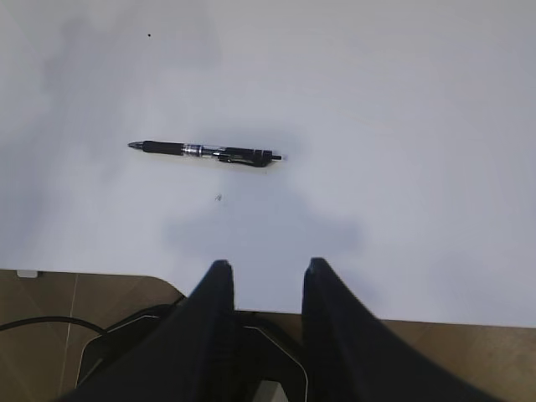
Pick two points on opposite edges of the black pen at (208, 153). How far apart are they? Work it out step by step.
Actual size ≈ 14.3 cm
Edge pixels: (130, 146), (278, 160)
Size in pixels = √((278 - 130)² + (160 - 146)²) = 149 px
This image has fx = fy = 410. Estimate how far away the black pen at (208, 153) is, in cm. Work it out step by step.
Depth = focal length × actual size / size in pixels = 410 × 14.3 / 149 = 39.3 cm
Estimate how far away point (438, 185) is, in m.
0.354
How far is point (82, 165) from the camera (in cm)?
40.1
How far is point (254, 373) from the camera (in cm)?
91.2
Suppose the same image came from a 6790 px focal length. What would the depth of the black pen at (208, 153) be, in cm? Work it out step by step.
Depth = focal length × actual size / size in pixels = 6790 × 14.3 / 149 = 651.7 cm
